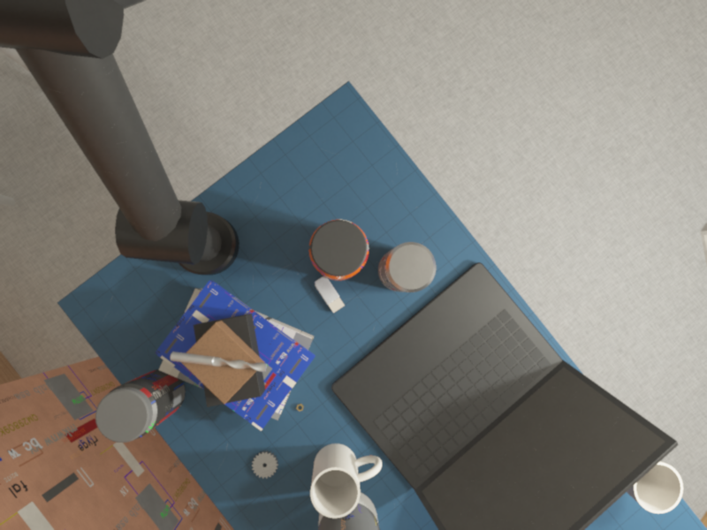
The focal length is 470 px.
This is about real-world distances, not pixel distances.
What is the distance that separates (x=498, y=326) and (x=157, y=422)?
50.2 cm

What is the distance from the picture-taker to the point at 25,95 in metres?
1.493

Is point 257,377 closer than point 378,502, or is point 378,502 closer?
point 257,377

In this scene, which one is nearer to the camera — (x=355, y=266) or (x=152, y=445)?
(x=355, y=266)

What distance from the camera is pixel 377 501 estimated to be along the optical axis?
2.357 feet

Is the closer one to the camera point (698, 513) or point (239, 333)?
point (239, 333)

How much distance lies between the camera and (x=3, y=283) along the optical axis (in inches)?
57.57

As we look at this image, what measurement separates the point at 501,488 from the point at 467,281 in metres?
0.291

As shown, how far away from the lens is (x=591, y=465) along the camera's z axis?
23.67 inches

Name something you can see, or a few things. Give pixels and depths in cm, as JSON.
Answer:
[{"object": "plug", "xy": [329, 293], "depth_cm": 71.9}, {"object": "box", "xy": [224, 350], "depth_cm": 59.6}, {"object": "jar", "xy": [338, 249], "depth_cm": 59.3}]

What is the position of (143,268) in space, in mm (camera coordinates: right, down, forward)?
(-320, 6, 723)

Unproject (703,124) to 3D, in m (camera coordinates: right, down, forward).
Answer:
(1.158, -0.467, 1.569)

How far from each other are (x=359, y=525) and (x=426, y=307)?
0.311 m

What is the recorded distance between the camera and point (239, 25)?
1528 mm

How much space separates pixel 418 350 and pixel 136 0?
1.838 feet

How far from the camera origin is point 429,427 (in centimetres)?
71.4

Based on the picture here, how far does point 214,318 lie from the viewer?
672mm

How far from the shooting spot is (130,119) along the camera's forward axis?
0.373 m
